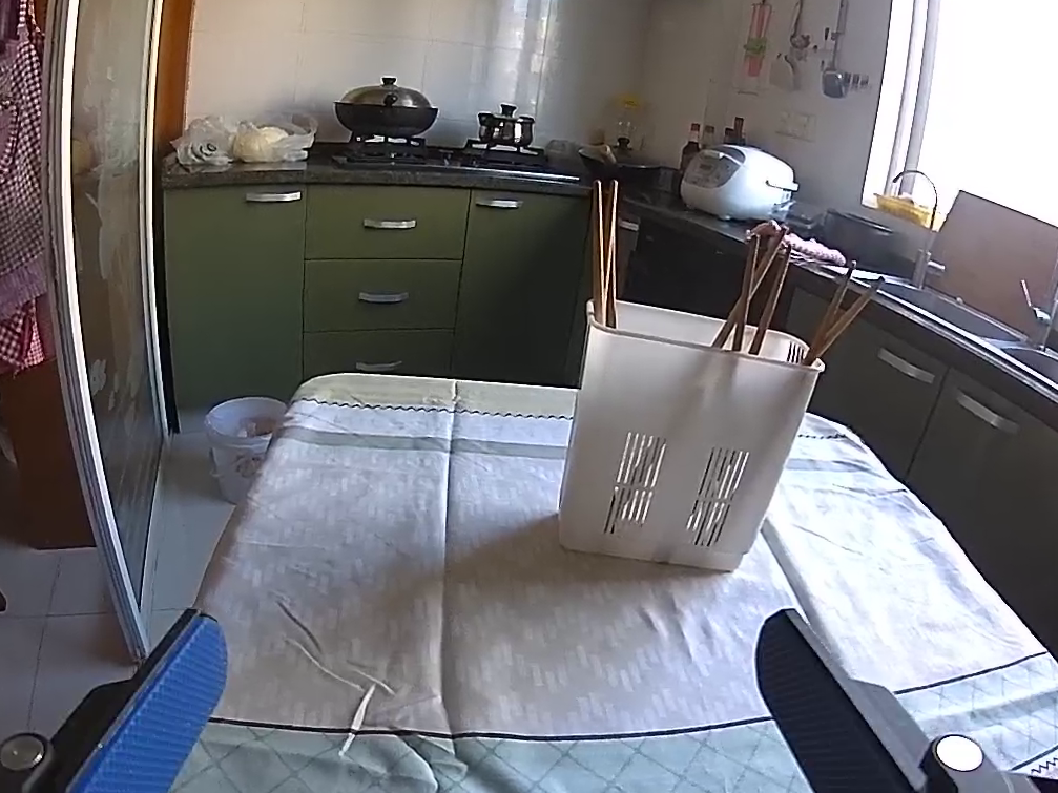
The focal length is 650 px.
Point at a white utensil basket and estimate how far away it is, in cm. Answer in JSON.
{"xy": [684, 431], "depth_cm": 37.6}
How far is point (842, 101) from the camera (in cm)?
154.3
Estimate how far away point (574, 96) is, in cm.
225.0
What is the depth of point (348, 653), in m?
0.330
